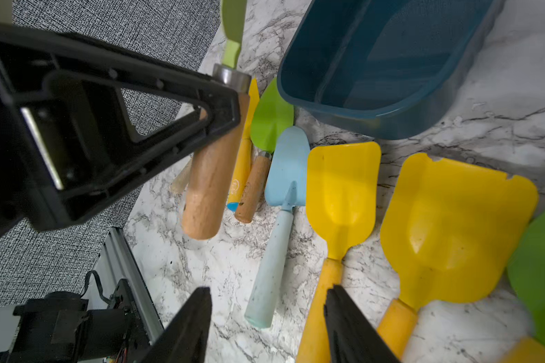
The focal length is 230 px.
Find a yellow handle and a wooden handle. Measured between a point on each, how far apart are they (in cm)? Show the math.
Yellow handle: pixel (314, 355), depth ≈ 17.4 cm
Wooden handle: pixel (254, 189), depth ≈ 28.3 cm
Difference across the image ≈ 12.0 cm
Depth difference = 28.3 - 17.4 = 10.9 cm
Straight-line distance = √(difference across the image² + depth difference²) = √(12.0² + 10.9²) = 16.2 cm
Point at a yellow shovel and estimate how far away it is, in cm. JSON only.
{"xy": [458, 215], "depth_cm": 15.5}
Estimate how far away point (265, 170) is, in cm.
29.6
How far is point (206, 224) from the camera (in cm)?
12.5
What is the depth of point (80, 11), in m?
0.53
